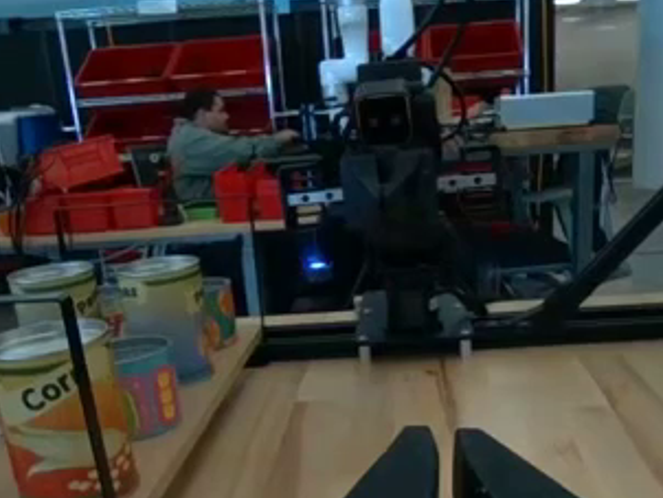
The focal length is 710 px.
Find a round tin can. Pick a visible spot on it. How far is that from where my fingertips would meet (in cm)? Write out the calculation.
Where the fingertips would meet: pixel (456, 468), depth ≈ 11.0 cm
Round tin can: pixel (159, 281), depth ≈ 55.0 cm
Forward = object depth - fingertip depth = 55.0 - 11.0 = 44.0 cm
Right of the fingertips ≈ -19.0 cm
Down from the fingertips ≈ -6.8 cm
Distance = sqrt(forward^2 + right^2 + down^2) = sqrt(44.0^2 + (-19.0)^2 + (-6.8)^2) = 48.4 cm
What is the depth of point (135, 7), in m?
4.666
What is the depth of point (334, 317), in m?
0.883
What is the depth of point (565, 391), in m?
0.649
